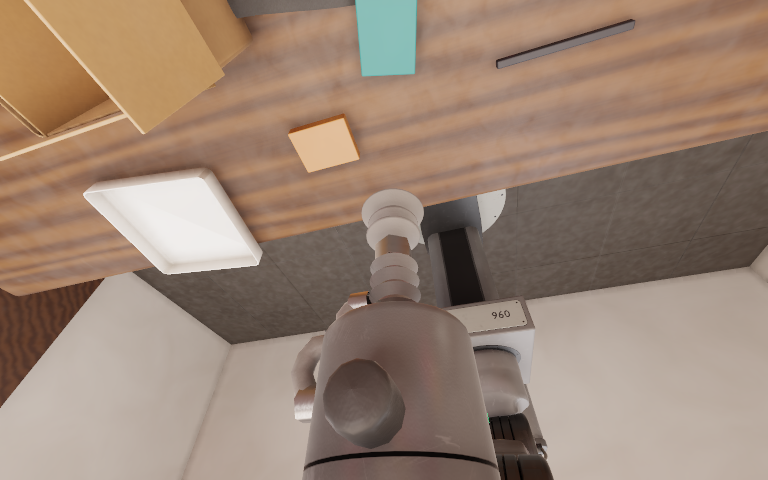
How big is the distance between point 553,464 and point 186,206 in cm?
184.2

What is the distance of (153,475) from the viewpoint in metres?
1.740

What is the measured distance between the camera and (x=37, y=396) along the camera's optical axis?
1.348 meters

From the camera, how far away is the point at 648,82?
0.425 meters

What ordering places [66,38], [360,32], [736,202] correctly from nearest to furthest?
[66,38] < [360,32] < [736,202]

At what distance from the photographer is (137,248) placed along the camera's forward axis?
1.997 feet

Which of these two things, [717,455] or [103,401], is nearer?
[717,455]

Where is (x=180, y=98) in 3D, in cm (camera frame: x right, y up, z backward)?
(-15.9, 11.1, -24.2)

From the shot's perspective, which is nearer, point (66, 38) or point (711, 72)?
point (66, 38)

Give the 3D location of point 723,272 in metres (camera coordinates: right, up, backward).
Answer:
(2.008, -0.192, -1.827)

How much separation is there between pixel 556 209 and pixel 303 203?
4.477 ft

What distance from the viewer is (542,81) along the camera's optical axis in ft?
1.391

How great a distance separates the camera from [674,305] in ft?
5.836

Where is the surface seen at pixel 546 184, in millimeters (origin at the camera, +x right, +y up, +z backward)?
(739, 252, -1405)

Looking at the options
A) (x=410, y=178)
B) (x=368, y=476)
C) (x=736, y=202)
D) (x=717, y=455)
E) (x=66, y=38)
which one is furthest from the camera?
(x=736, y=202)

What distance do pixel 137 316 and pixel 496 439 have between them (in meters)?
2.118

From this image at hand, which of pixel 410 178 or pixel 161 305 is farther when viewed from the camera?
pixel 161 305

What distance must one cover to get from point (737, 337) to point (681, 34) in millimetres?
2034

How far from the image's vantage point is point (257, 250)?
0.638 meters

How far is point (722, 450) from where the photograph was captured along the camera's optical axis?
4.373 feet

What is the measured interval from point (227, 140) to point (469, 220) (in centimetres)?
92.8

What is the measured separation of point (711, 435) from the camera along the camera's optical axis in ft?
4.507

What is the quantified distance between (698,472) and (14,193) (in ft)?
7.838
